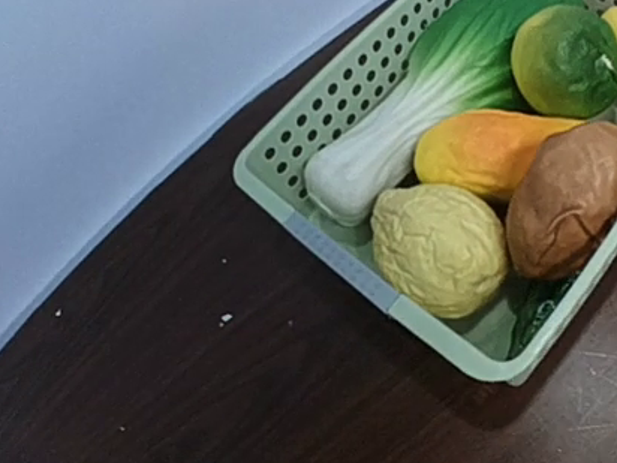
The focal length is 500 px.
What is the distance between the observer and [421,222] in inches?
9.86

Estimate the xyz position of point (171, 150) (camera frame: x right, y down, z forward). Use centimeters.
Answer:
(-13.9, -8.1, 49.5)

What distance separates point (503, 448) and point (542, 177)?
14.7 centimetres

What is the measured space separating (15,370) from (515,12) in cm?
55.5

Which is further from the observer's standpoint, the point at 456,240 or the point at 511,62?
the point at 511,62

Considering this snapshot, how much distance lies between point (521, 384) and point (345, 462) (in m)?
0.113

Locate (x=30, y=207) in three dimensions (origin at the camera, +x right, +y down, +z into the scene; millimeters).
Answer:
(-276, -24, 451)

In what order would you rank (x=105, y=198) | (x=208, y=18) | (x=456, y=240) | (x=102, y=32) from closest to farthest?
1. (x=456, y=240)
2. (x=102, y=32)
3. (x=208, y=18)
4. (x=105, y=198)

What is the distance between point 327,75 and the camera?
1.025 ft

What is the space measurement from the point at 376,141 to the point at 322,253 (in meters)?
0.092

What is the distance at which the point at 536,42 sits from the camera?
0.837ft

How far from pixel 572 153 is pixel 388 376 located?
167 mm

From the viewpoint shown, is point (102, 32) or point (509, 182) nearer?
point (509, 182)

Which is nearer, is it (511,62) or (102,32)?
(511,62)

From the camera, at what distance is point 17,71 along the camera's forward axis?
36.9 centimetres

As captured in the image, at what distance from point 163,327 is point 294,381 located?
0.424ft

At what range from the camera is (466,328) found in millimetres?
280

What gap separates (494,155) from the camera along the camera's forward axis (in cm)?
26.5

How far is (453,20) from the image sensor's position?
1.036 ft

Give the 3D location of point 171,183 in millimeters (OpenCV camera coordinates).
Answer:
(-130, -45, 466)

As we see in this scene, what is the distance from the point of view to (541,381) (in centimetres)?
24.9

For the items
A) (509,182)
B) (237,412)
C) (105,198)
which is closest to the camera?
(509,182)

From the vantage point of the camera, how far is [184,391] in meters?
0.352
